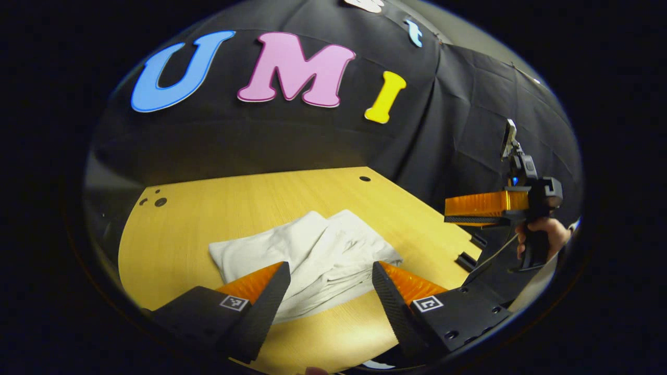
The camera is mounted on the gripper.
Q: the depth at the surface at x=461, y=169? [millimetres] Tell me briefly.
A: 736 mm.
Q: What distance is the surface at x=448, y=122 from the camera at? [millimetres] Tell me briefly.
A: I'd say 709 mm.
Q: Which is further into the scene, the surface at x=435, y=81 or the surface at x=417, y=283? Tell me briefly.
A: That would be the surface at x=435, y=81.
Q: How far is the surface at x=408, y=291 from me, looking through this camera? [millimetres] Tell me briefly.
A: 80 mm.
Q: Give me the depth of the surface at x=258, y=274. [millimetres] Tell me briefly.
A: The camera is 104 mm from the surface at x=258, y=274.
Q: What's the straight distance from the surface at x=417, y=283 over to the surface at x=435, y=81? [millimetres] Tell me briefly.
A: roughly 940 mm
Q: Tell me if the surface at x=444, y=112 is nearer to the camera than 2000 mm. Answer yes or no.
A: Yes
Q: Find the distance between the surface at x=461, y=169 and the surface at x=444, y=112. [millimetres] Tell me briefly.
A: Looks like 376 mm.
